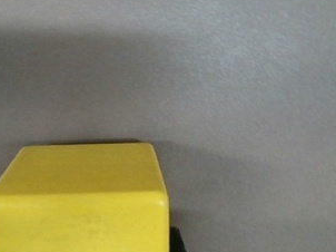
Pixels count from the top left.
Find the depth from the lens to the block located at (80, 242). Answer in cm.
12.0
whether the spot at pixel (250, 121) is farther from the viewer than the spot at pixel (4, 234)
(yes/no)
yes
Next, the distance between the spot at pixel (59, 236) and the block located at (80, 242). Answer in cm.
0.6
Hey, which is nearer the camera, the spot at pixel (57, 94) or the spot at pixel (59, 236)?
spot at pixel (59, 236)
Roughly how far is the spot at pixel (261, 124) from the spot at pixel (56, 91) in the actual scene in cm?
8.1
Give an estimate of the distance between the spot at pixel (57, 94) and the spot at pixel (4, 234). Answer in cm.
6.3
